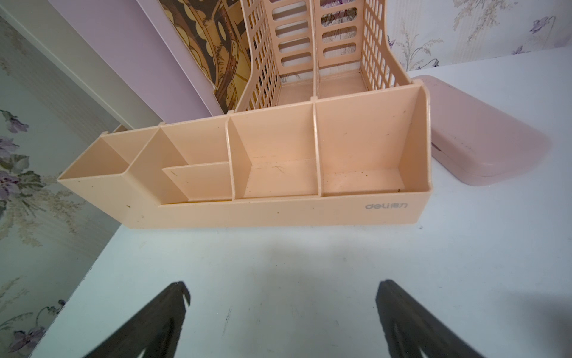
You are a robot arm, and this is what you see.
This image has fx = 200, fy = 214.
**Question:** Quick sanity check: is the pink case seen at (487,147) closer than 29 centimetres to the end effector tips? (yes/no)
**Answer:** yes

